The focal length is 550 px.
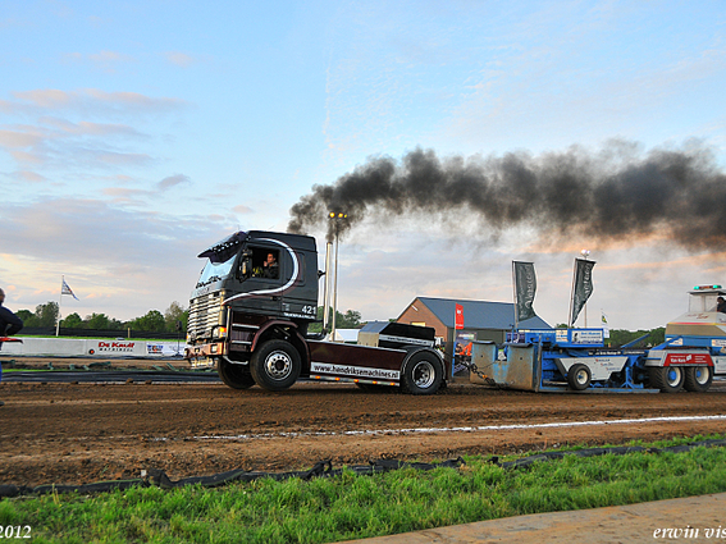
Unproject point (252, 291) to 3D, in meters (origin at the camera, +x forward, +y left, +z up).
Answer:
(11.78, 2.39, -0.42)

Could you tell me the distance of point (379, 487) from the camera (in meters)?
4.47

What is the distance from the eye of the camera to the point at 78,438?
246 inches

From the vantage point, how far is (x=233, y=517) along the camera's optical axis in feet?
11.9

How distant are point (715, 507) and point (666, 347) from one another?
15.0m

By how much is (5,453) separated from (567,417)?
870cm

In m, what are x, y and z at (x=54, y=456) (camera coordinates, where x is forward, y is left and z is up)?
(5.29, 3.03, -1.81)

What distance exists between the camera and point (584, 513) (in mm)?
4116

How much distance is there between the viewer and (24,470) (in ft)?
15.5

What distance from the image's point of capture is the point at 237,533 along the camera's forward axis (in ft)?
11.1

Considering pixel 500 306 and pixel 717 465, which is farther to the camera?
pixel 500 306

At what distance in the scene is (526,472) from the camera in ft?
17.0

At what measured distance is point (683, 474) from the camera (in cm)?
542

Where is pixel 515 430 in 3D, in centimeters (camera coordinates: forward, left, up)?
(830, -229, -239)

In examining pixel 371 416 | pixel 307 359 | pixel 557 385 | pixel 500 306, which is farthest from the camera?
pixel 500 306

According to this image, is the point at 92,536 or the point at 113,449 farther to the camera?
the point at 113,449

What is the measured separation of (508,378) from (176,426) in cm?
1133

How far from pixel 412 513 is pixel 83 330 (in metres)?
43.6

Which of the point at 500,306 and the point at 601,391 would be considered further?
the point at 500,306

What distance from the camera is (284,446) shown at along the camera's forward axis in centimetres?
636

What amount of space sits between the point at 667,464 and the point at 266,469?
4083mm

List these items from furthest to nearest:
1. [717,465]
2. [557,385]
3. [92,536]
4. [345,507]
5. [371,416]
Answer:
[557,385] → [371,416] → [717,465] → [345,507] → [92,536]

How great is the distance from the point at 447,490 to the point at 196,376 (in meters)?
14.3
